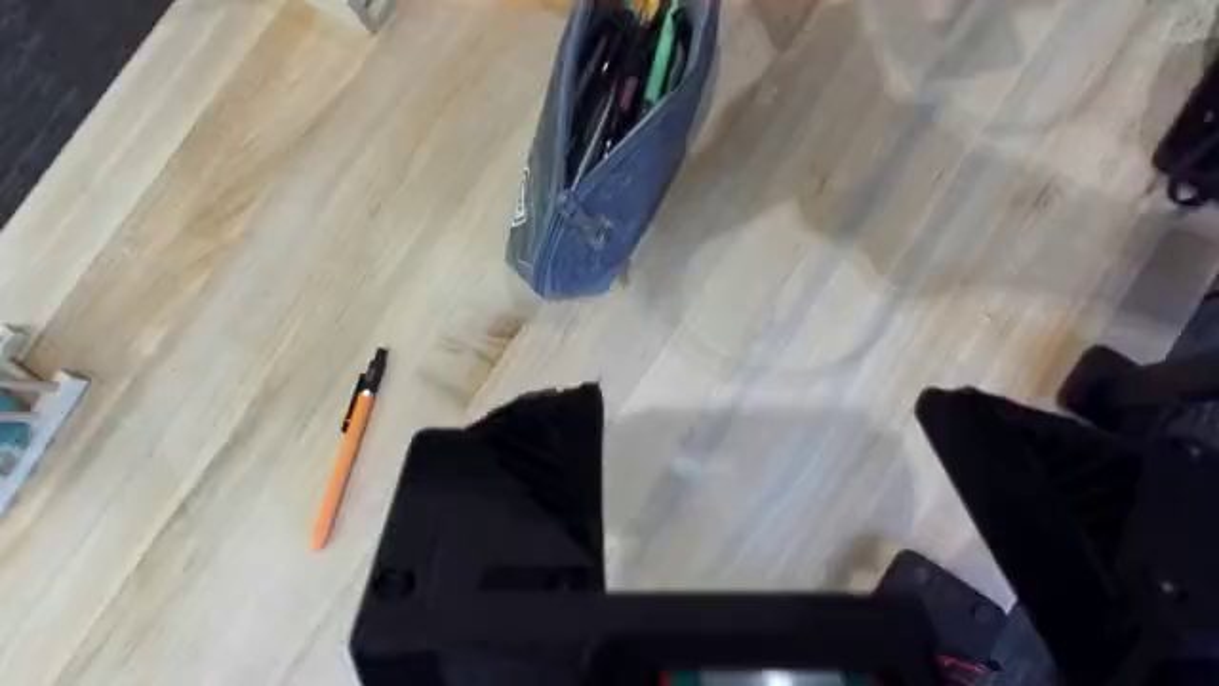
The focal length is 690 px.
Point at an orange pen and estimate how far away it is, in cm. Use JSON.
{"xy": [345, 448], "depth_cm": 48.4}
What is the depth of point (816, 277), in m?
0.469
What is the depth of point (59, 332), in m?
0.533
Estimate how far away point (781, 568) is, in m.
0.443
